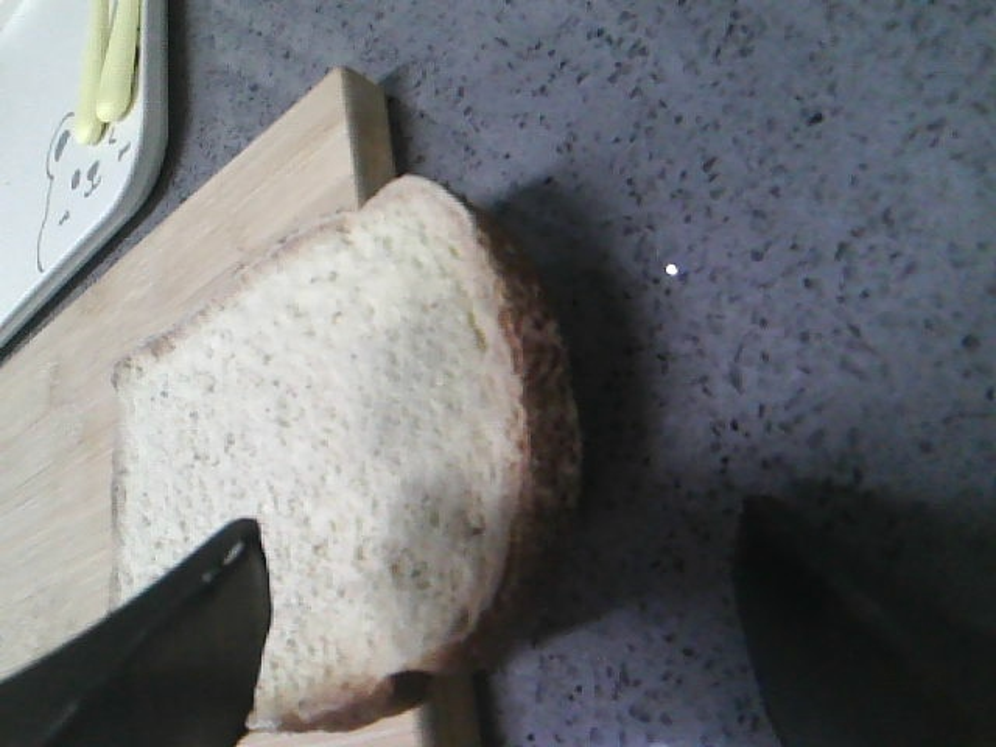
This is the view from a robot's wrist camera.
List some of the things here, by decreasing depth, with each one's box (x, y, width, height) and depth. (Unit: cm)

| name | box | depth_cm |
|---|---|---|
| white plastic tray | [0, 0, 168, 345] | 37.1 |
| wooden cutting board | [0, 68, 478, 679] | 20.7 |
| bread slice | [114, 176, 465, 554] | 14.9 |

